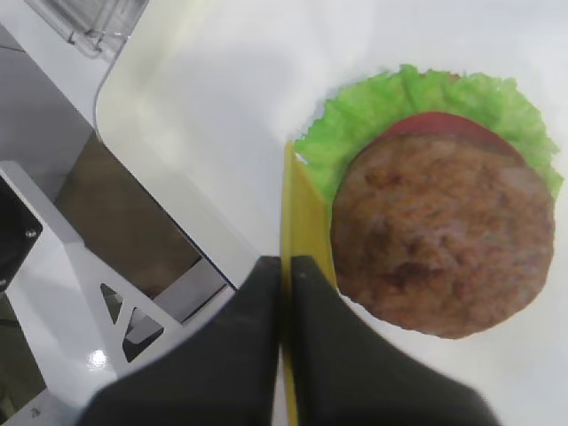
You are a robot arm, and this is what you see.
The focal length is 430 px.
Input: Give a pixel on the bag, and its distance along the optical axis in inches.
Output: I can't spot any bag.
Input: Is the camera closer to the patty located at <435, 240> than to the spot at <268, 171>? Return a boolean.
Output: true
